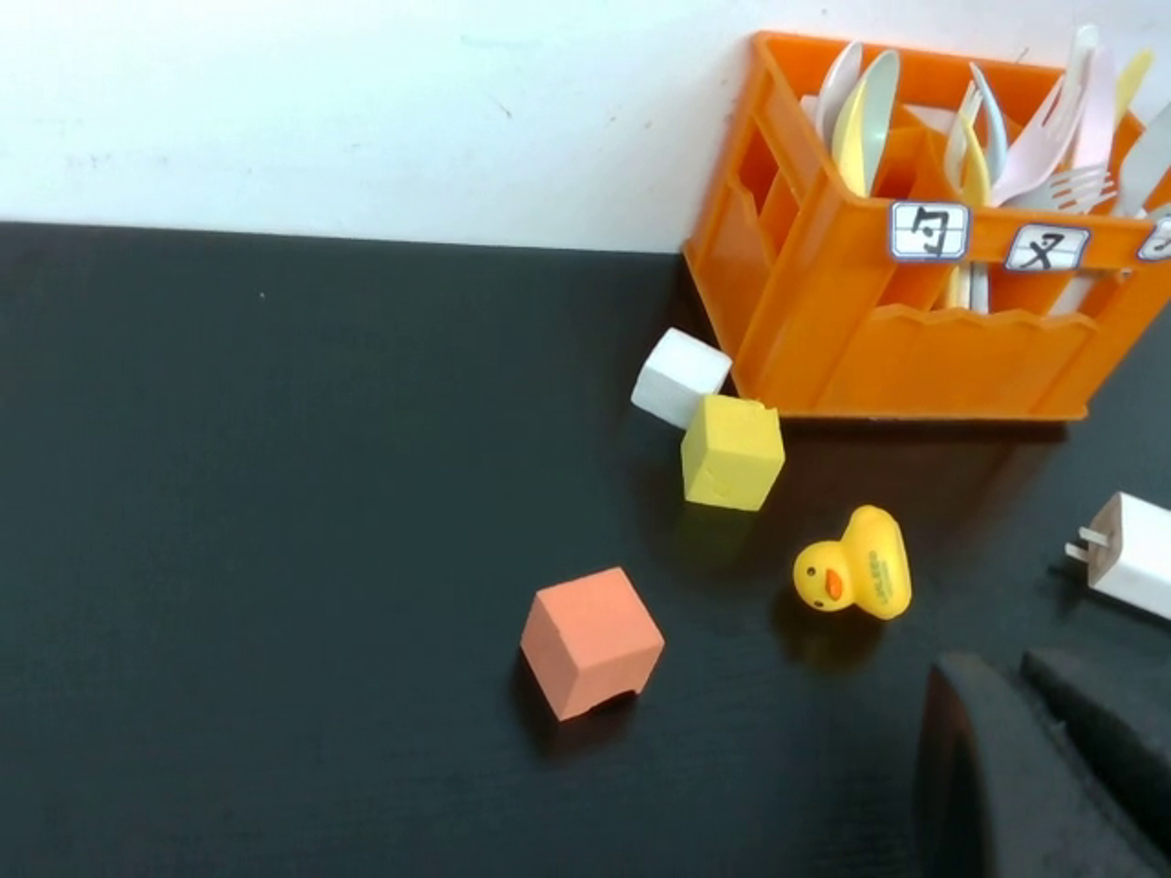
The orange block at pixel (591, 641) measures 5.1 centimetres across.
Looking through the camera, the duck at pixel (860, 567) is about 48.2 centimetres away.
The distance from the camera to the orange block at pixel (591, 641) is 41.3 centimetres.
